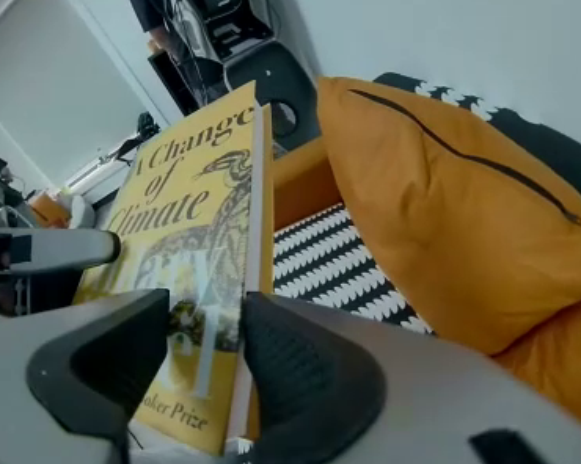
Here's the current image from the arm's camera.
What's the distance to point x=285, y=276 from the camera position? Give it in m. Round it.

approximately 0.58 m

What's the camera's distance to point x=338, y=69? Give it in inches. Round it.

approximately 28 in

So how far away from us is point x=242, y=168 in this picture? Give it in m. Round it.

approximately 0.12 m

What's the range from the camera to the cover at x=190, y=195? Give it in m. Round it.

approximately 0.12 m

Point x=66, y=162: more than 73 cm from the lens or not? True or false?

true

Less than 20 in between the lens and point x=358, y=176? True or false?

true

